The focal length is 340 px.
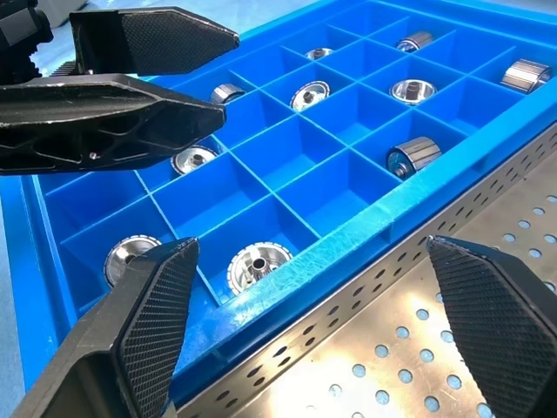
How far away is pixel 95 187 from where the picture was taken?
0.231m

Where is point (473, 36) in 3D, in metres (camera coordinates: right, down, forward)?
(0.165, -0.143, 0.284)

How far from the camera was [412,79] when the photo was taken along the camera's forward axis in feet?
0.916

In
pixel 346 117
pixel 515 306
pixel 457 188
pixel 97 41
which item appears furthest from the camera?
pixel 346 117

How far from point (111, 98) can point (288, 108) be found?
0.171 m

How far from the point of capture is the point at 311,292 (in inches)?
5.62

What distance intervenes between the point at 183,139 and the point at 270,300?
0.066 metres

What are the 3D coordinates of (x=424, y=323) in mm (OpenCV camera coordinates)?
(79, 60, 179)

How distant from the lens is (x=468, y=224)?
8.39 inches

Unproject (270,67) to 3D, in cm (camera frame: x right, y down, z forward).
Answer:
(-0.3, -13.2, 32.2)

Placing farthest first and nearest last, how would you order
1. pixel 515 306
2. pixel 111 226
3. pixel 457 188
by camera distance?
pixel 111 226, pixel 457 188, pixel 515 306

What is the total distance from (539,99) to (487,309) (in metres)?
0.170

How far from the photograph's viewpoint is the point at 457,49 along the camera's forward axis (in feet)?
0.972

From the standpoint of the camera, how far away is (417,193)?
155 millimetres

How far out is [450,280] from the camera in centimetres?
9.3

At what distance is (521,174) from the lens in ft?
0.722

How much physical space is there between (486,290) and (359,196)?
0.154 metres

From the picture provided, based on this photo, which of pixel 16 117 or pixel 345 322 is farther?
pixel 345 322

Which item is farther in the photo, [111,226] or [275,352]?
[111,226]

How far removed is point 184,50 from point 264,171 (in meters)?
0.114

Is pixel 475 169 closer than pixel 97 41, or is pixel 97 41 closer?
pixel 97 41

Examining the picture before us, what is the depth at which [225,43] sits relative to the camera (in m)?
0.148

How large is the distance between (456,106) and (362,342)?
7.41 inches
